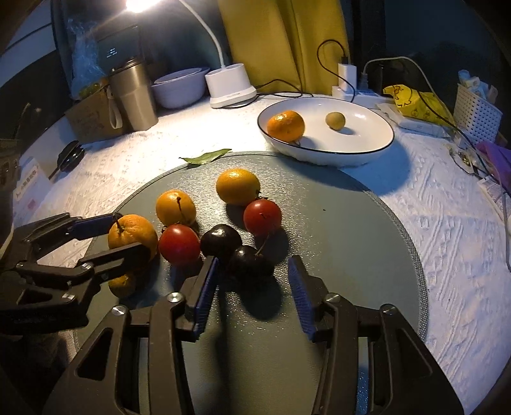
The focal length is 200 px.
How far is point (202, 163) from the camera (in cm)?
22.7
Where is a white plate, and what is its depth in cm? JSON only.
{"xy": [366, 136], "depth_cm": 21.9}
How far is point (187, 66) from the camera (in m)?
0.42
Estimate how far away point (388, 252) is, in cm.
11.9
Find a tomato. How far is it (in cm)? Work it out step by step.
Pixel: (261, 215)
Edge pixels: (245, 225), (280, 208)
Size in pixels = sqrt((280 - 245)**2 + (225 - 208)**2) = 39 px
Actual size ~ 2.7 cm
Distance = focal length * actual size / size in pixels = 200 * 2.7 / 39 = 13.8 cm
